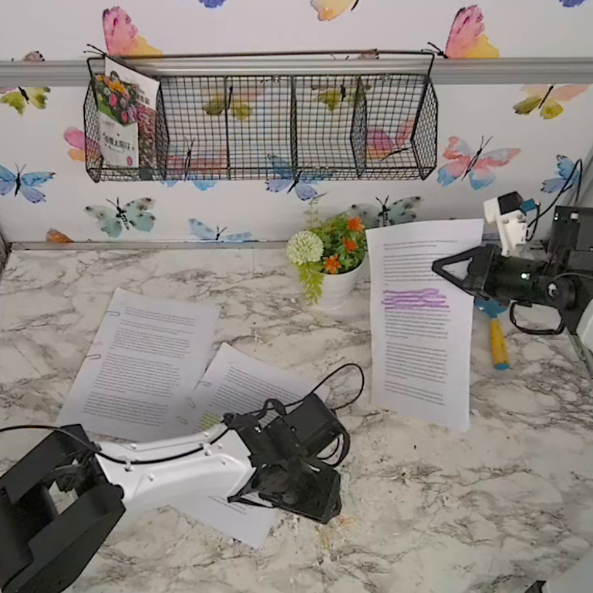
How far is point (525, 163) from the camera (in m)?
1.122
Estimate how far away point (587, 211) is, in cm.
66.6
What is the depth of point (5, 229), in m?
1.238
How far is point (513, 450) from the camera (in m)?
0.947
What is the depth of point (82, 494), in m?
0.497
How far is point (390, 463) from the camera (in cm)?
92.8
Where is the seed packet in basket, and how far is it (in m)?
(122, 97), 0.901 m
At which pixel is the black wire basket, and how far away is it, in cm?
(322, 113), 98.7 cm
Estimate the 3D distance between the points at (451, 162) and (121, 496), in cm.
91.9
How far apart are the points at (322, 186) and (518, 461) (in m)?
0.615
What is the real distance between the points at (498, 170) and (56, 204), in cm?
88.1
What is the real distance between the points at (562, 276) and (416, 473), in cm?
41.0
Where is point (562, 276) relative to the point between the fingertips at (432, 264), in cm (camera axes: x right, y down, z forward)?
8.5, 2.5, -19.5
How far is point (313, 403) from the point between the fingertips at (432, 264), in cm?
30.3
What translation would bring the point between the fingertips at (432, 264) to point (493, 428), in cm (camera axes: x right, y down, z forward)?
14.0, 26.5, 12.3
